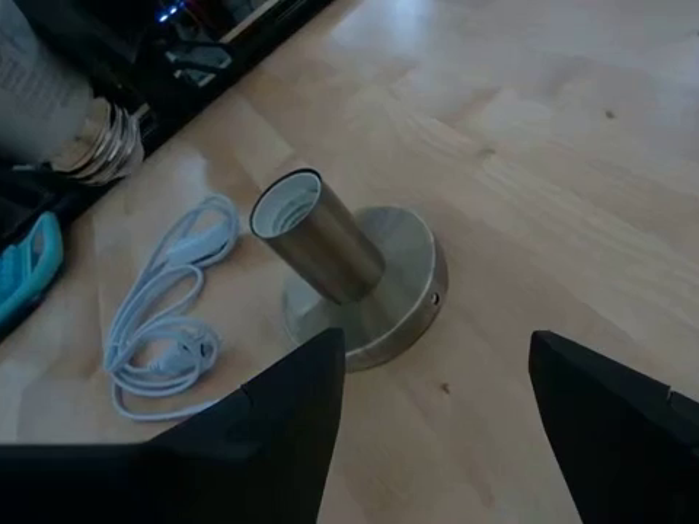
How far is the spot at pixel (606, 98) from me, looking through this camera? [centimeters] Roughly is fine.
It's roughly 26 centimeters from the lens.
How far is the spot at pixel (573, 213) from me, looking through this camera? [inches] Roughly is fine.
Roughly 9 inches from the viewpoint.
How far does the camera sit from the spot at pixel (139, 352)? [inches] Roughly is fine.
Roughly 14 inches from the viewpoint.
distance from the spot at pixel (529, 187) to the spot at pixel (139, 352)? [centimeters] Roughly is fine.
Looks like 30 centimeters.
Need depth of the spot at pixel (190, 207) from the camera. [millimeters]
It's roughly 451 millimeters from the lens.
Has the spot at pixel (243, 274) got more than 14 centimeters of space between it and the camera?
yes
